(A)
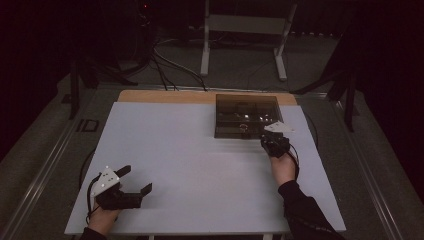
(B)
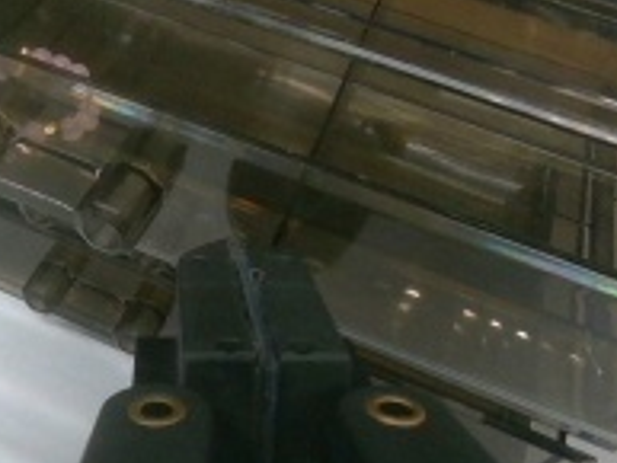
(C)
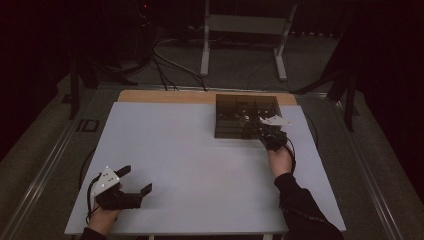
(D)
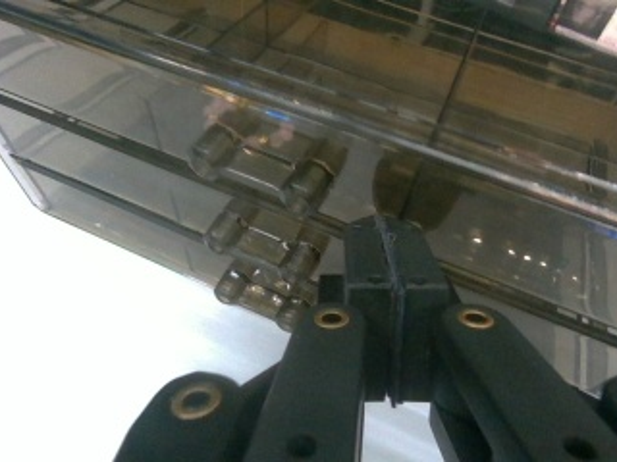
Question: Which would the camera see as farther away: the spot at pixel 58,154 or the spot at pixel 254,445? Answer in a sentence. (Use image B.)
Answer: Depth comparison of the spot at pixel 58,154 and the spot at pixel 254,445: the farther is the spot at pixel 58,154.

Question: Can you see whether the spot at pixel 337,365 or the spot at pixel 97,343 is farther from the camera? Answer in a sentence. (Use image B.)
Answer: Looking at the spot at pixel 337,365 and the spot at pixel 97,343, the one further back is the spot at pixel 97,343.

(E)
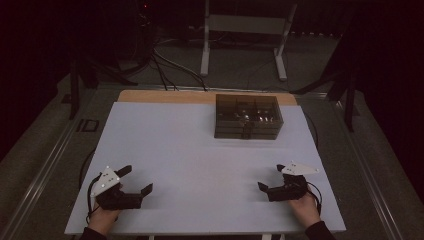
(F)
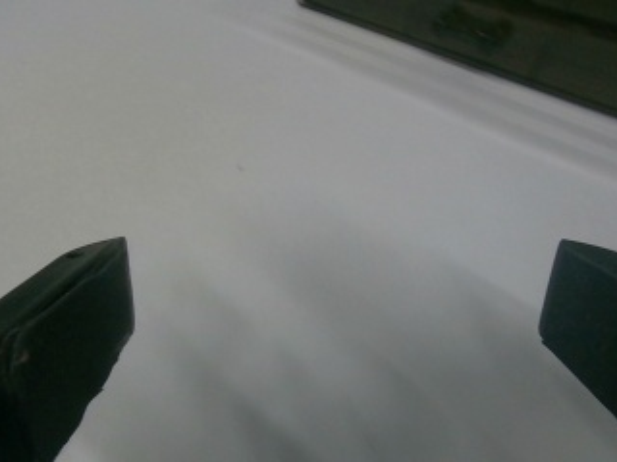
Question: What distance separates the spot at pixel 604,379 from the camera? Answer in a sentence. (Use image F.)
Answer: The distance from the camera to the spot at pixel 604,379 is 0.077 m.

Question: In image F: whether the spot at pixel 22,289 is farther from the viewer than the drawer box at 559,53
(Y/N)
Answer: N.

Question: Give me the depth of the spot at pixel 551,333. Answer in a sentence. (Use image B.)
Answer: From where the picture was taken, the spot at pixel 551,333 is about 0.095 m away.

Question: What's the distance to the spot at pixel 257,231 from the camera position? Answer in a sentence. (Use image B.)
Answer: Relative to the camera, the spot at pixel 257,231 sits at a depth of 0.100 m.

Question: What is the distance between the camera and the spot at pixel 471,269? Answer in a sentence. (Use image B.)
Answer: Along the camera's viewing axis, the spot at pixel 471,269 is 0.092 m out.

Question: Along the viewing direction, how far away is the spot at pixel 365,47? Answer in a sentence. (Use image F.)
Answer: The distance between the lens and the spot at pixel 365,47 is 0.239 m.

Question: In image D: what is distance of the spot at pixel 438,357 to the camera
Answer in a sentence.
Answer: The distance from the camera to the spot at pixel 438,357 comes out to 0.074 m.

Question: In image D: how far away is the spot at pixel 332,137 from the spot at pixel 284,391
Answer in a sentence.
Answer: The estimated distance from the spot at pixel 332,137 to the spot at pixel 284,391 is 0.057 m.

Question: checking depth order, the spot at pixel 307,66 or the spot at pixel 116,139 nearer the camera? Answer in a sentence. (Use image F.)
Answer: Looking at the spot at pixel 307,66 and the spot at pixel 116,139, the camera sits closer to the spot at pixel 116,139.

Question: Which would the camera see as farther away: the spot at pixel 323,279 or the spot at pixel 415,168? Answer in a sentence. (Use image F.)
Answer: Between the spot at pixel 415,168 and the spot at pixel 323,279, the one that lies farther from the camera is the spot at pixel 415,168.

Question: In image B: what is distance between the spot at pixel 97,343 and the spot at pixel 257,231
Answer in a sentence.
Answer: Taking depth into account, the spot at pixel 97,343 and the spot at pixel 257,231 are 0.096 m apart.

